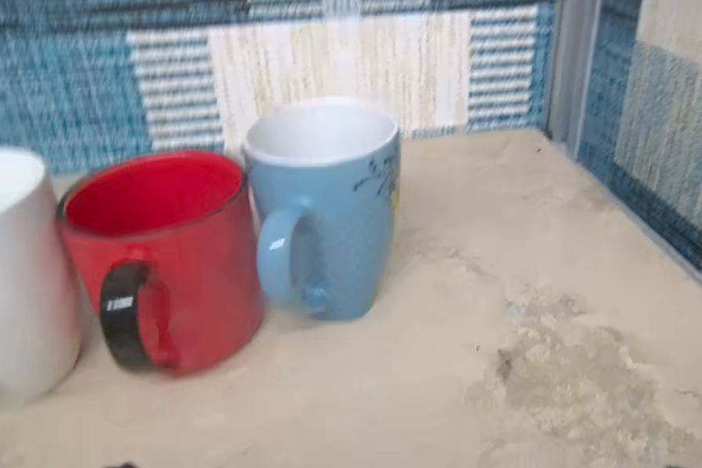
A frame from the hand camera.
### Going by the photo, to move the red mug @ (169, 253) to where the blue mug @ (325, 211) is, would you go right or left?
right

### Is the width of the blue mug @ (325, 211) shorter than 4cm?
no

